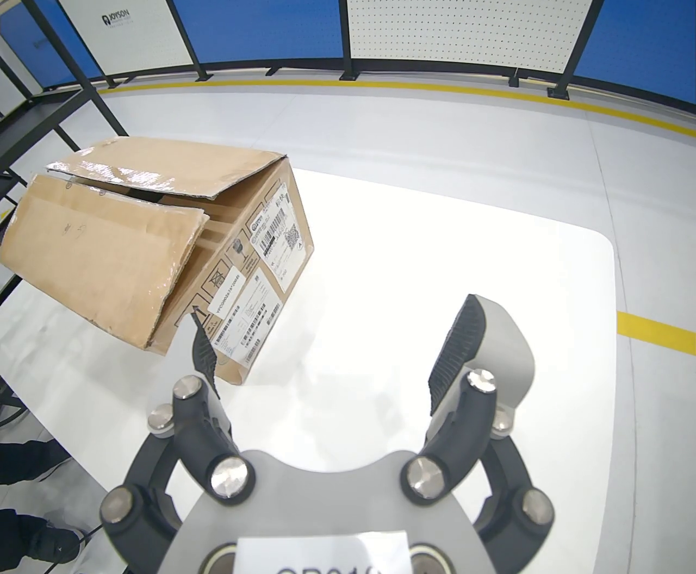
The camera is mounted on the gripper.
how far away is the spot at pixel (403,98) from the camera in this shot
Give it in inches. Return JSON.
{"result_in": 70.0}
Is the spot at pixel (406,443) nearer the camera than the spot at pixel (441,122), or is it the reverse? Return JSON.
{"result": "spot at pixel (406,443)"}
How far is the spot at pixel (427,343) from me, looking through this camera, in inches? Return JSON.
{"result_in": 13.0}
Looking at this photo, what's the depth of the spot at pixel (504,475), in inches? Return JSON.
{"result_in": 2.9}
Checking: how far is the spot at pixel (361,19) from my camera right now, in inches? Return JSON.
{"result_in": 69.0}
